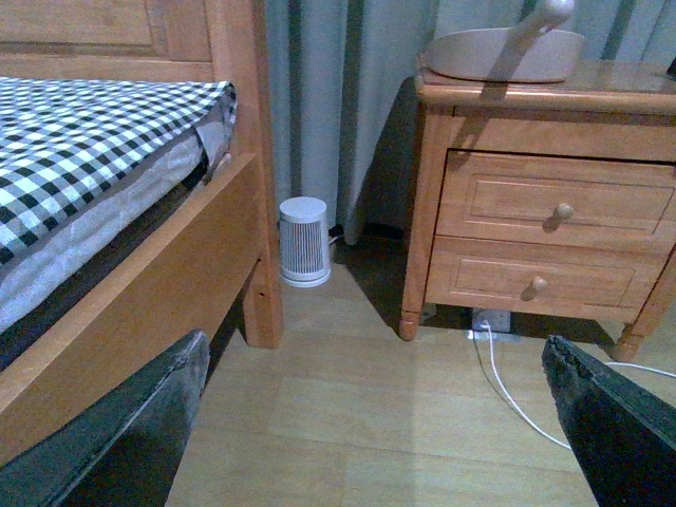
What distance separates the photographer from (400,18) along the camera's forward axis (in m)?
0.833

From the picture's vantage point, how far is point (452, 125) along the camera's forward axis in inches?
24.20

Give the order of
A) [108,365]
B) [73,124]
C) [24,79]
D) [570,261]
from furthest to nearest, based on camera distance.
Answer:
[570,261] > [24,79] > [73,124] > [108,365]

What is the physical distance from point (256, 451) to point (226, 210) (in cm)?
38.3

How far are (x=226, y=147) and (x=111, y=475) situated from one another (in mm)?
539

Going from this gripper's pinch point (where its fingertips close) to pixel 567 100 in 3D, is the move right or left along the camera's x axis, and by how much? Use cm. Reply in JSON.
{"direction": "right", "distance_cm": 29.7}

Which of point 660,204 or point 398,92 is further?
point 398,92

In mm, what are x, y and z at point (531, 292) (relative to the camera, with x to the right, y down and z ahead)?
(340, 57, 735)

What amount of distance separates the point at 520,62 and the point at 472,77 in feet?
0.209

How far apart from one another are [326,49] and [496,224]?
485 mm

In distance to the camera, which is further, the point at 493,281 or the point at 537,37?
the point at 493,281

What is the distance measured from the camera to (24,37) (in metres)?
0.571

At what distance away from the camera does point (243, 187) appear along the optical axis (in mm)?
560

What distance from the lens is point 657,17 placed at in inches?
29.33

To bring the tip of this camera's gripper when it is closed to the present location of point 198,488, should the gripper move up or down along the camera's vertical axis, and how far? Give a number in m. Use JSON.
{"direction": "down", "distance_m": 0.305}

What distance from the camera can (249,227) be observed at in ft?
1.962

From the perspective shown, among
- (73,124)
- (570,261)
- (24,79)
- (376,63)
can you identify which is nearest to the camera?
(73,124)

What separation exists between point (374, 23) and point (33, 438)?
2.766ft

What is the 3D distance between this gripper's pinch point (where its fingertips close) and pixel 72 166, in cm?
29.4

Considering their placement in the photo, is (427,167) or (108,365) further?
(427,167)

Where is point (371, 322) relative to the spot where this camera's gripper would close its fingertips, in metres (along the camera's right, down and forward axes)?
(0.062, 0.113, 0.794)

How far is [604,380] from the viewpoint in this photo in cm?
8.4

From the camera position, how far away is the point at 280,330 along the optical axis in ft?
2.783

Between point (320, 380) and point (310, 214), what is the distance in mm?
365

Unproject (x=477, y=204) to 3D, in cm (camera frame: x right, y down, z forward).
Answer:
(22.4, -8.8, 67.2)

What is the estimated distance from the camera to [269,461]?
0.639 m

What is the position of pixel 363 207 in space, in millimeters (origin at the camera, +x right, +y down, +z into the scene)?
(63, -123, 1006)
